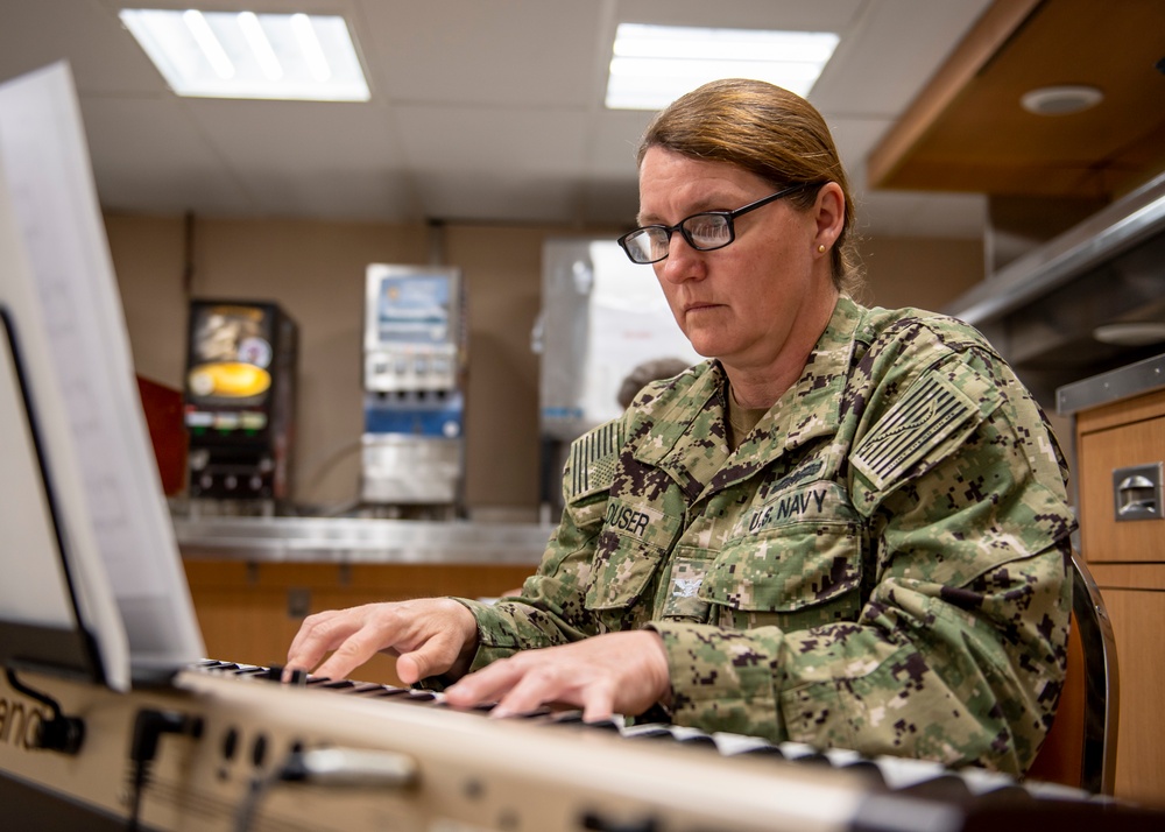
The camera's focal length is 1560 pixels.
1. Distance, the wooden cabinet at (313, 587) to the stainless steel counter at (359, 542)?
Around 0.23 m, point to point.
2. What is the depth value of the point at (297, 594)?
I'd estimate 4.85 m.
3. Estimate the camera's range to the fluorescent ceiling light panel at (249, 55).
Roughly 4.70 m.
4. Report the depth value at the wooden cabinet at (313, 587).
The depth is 4.84 m.
